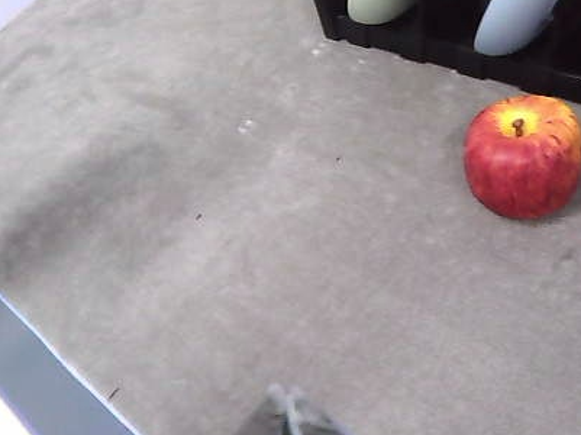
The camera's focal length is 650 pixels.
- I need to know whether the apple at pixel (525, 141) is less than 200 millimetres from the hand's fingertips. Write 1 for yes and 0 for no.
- 0
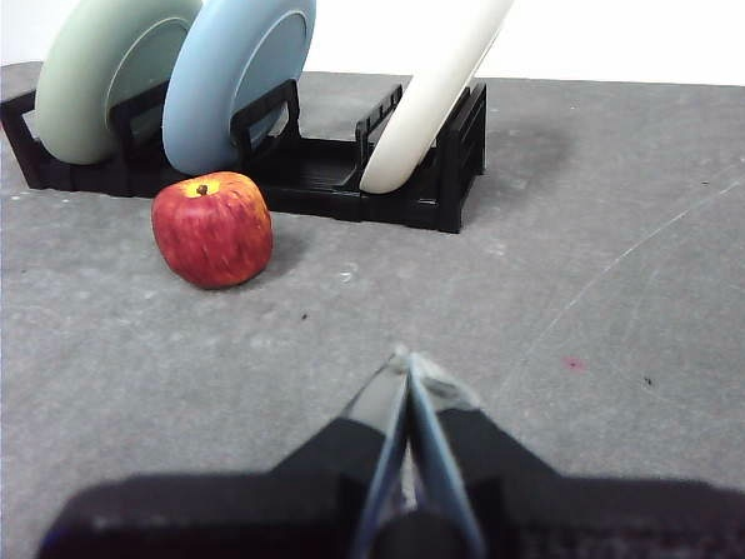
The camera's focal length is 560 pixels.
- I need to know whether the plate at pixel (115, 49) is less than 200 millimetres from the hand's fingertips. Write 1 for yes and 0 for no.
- 0
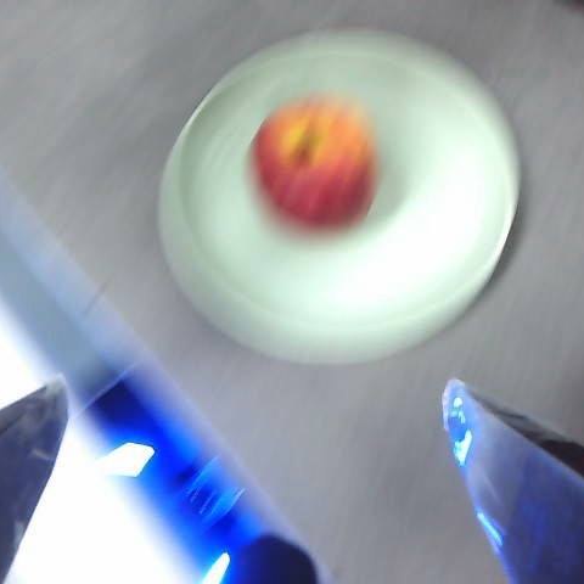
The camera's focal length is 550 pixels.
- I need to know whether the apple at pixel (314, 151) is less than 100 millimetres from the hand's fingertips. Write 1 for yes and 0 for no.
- 0
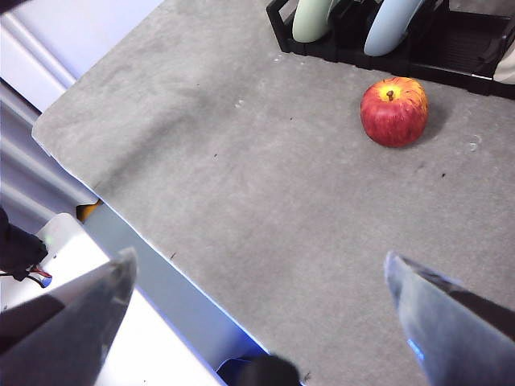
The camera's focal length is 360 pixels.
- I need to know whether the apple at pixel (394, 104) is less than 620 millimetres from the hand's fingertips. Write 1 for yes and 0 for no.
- 1
